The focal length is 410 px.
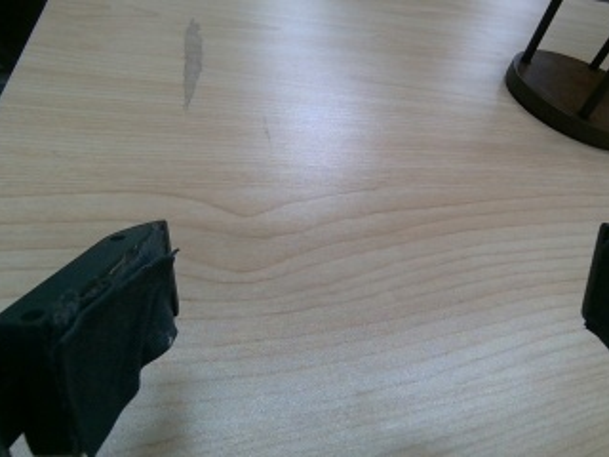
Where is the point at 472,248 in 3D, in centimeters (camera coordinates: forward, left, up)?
(16.4, -6.9, -0.8)

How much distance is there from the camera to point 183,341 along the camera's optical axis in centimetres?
12.1

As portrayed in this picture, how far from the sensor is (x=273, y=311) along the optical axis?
13.2 cm

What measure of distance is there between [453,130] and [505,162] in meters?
0.033

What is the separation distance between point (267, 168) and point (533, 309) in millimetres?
119

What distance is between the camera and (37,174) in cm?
15.5

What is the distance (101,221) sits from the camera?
0.476 ft

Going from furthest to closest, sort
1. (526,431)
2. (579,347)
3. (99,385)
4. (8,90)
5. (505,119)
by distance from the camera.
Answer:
1. (505,119)
2. (8,90)
3. (579,347)
4. (526,431)
5. (99,385)

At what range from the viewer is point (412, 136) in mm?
211

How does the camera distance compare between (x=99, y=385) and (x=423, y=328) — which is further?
(x=423, y=328)

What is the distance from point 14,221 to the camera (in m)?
0.140

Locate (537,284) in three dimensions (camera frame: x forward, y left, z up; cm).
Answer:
(15.7, -9.3, -2.2)

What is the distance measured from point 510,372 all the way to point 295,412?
7.2cm

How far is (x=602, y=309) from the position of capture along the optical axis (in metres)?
0.079

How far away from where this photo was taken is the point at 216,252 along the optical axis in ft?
0.471

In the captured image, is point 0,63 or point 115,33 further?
point 0,63

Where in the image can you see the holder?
[589,94]

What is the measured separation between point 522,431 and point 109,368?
114mm
